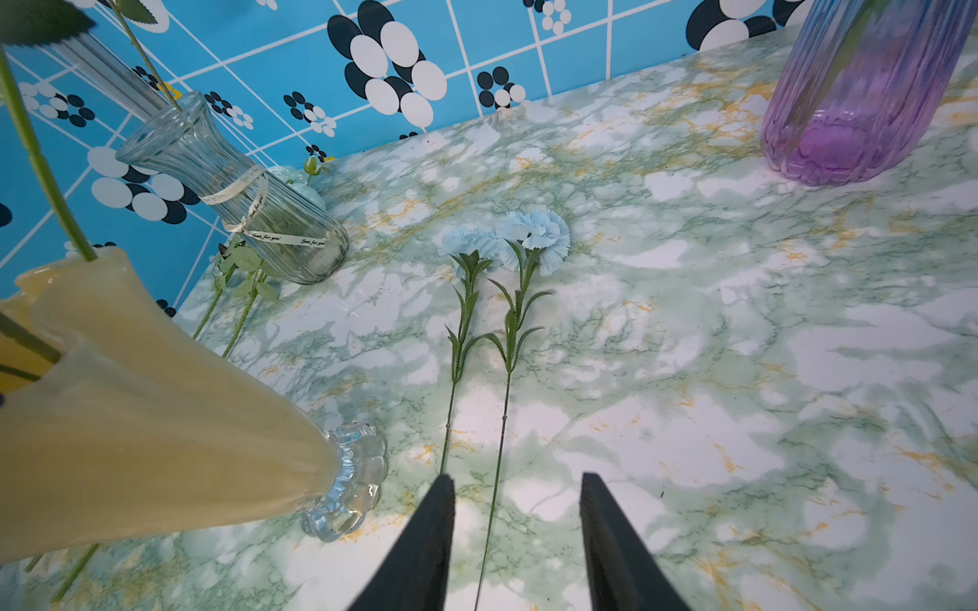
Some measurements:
(1) Distance the end effector must still advance to draw even with the yellow vase seen at 151,442? (Unit: inches) Roughly is fine. Leave out the unit.
Solution: 2
(2) how much left or right till im lined up with the yellow vase seen at 151,442
(Unit: inches) Roughly is fine. Leave out the unit. Positive means right.
Solution: -7
